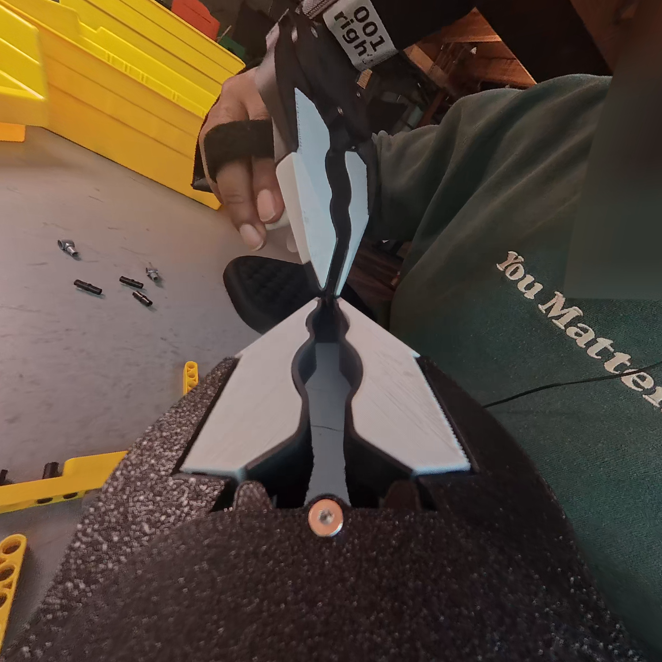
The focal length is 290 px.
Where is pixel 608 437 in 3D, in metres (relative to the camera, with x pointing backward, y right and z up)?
(-0.158, 0.151, -0.059)

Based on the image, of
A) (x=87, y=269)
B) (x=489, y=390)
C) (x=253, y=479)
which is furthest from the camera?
(x=87, y=269)

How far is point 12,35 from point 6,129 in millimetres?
80

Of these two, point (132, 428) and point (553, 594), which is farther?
point (132, 428)

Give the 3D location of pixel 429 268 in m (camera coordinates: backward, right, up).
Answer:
(-0.281, 0.095, 0.059)

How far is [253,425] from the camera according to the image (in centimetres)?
7.3

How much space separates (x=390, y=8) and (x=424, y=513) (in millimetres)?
230

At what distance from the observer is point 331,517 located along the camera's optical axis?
5.2 centimetres

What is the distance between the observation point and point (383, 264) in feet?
10.29

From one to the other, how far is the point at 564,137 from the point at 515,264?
0.13 metres

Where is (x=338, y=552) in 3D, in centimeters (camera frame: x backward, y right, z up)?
(-4.8, 0.1, -3.6)

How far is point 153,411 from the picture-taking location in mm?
178

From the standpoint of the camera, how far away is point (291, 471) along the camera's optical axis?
2.84 inches

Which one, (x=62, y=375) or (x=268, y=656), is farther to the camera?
(x=62, y=375)

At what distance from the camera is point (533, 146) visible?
0.25 meters

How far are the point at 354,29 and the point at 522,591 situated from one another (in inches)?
9.87

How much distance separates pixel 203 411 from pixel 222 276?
25.8 cm

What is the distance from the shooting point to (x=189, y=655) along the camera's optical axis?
0.04 metres

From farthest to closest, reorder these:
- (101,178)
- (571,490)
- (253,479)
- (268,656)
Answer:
(101,178)
(571,490)
(253,479)
(268,656)

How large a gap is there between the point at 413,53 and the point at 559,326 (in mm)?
6448

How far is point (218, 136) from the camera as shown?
15.5 cm

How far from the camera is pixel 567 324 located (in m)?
0.18

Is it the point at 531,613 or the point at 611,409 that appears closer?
the point at 531,613
